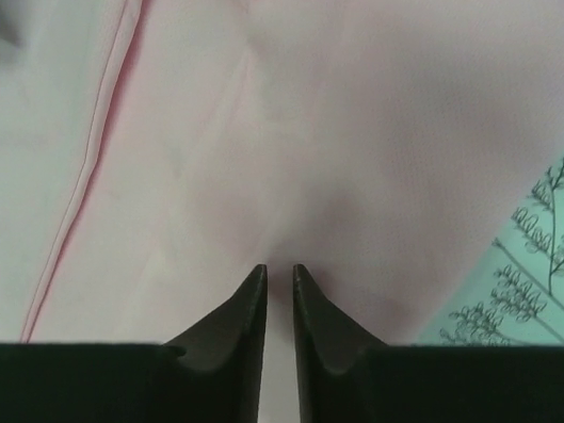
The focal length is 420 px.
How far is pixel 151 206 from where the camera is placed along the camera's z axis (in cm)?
16.7

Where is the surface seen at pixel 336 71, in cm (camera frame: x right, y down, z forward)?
(1.8, -4.5, 13.7)

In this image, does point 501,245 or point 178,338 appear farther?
point 501,245

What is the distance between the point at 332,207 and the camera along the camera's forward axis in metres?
0.14

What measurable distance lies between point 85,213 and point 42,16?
8.1cm

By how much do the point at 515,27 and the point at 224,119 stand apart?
0.10 metres

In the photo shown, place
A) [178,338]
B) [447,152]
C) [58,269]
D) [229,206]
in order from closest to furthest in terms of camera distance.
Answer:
[178,338] → [447,152] → [229,206] → [58,269]

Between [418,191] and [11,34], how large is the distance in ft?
0.57

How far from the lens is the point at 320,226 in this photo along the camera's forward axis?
0.481 feet

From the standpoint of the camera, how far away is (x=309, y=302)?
4.18 inches

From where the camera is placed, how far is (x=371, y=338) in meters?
0.08

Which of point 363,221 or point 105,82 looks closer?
point 363,221

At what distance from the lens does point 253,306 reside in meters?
0.10

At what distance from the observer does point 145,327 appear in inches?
7.05

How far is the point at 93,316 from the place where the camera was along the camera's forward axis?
0.617 feet

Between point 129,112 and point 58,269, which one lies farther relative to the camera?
point 58,269

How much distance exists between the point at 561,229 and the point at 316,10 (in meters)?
0.10

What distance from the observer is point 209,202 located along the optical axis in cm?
15.9

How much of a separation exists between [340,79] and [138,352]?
4.74 inches

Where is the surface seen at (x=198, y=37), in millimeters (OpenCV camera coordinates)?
(-30, -62, 150)

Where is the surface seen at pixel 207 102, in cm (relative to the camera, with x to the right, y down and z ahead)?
(-2.7, -3.9, 15.3)

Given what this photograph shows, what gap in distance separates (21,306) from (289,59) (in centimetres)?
17.4

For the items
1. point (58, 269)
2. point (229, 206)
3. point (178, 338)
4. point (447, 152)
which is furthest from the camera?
point (58, 269)
